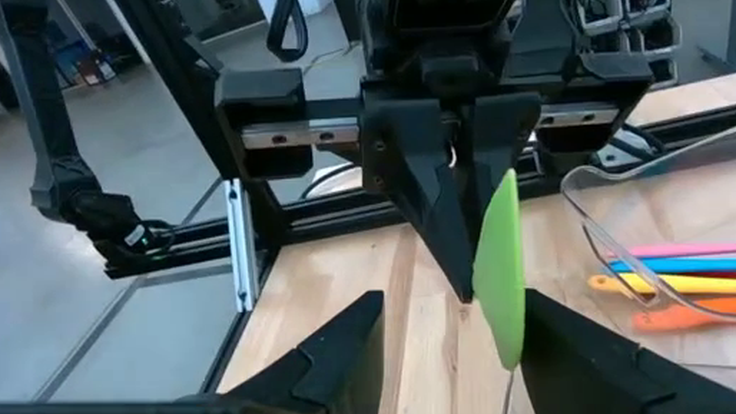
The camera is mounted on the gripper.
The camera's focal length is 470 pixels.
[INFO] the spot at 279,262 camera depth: 58.2cm.
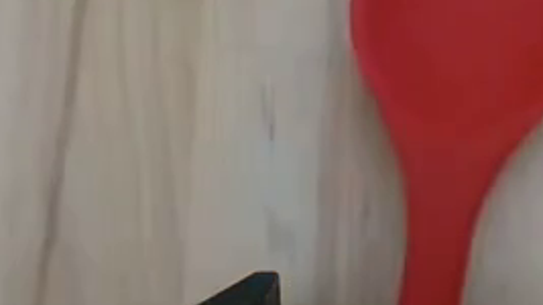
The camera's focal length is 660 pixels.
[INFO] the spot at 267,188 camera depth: 12.1cm.
